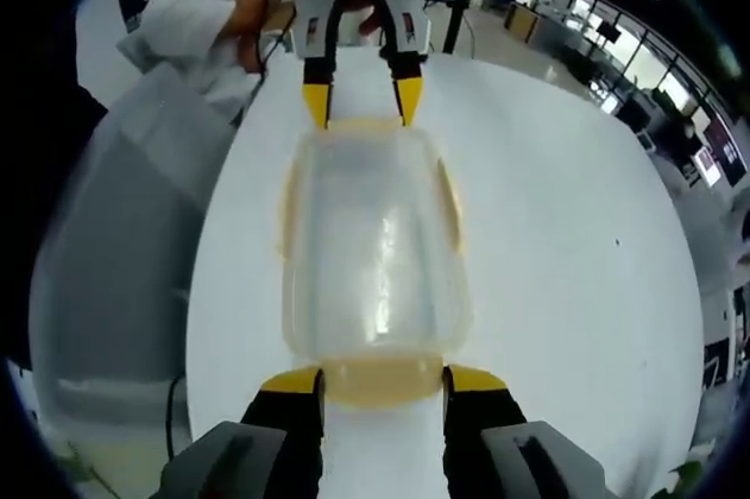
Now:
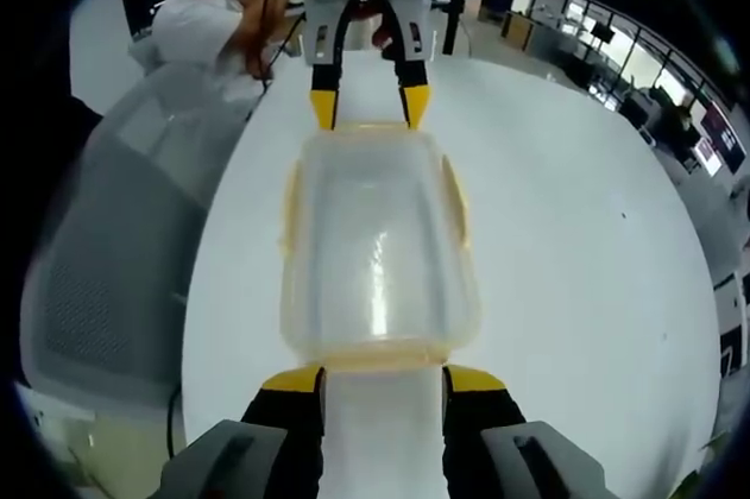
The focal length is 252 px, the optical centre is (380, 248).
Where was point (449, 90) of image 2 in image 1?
[449, 92]
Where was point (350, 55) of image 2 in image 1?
[345, 50]
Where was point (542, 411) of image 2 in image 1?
hidden
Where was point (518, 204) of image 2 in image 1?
[513, 222]
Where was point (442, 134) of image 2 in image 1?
[441, 145]
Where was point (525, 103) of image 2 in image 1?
[526, 106]
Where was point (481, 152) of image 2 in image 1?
[480, 165]
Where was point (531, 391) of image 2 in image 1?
hidden
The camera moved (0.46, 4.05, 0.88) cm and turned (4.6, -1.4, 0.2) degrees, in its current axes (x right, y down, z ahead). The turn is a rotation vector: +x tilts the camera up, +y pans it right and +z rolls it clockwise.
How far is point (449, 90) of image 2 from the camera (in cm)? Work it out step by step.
In image 1: (449, 92)
Lens distortion: too large to triangulate
Depth by eye ≈ 37.0 cm
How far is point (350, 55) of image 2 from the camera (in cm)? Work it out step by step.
In image 1: (345, 50)
Lens distortion: too large to triangulate
Depth by eye ≈ 44.9 cm
